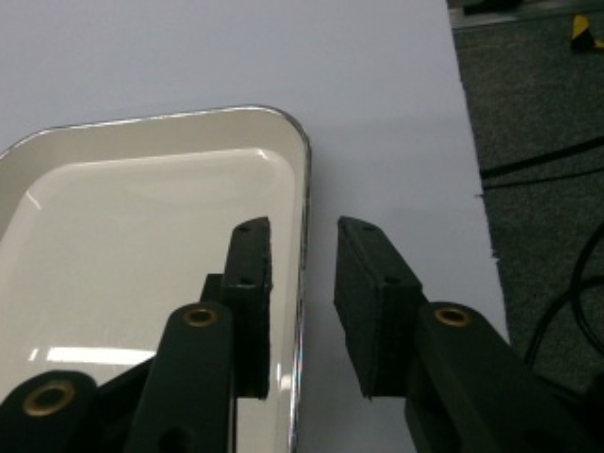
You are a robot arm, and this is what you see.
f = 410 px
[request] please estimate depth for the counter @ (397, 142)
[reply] ~0.165 m.
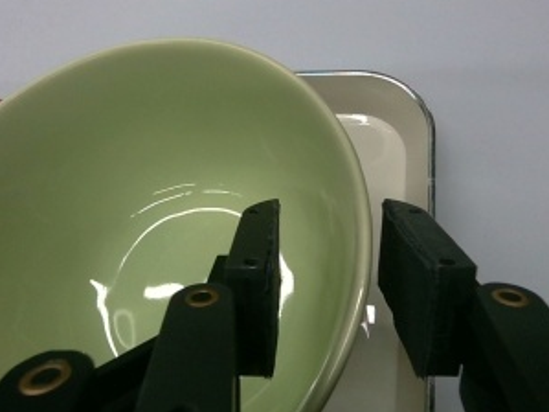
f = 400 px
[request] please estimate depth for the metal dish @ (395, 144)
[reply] ~0.158 m.
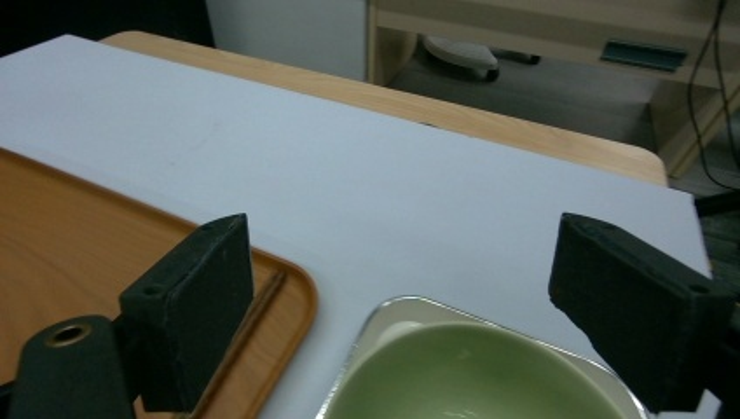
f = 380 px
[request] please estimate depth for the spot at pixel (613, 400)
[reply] ~0.196 m.
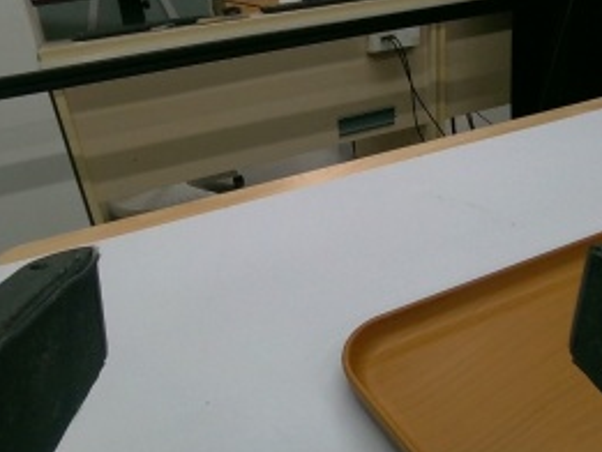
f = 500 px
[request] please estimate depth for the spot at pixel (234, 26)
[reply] ~1.290 m.
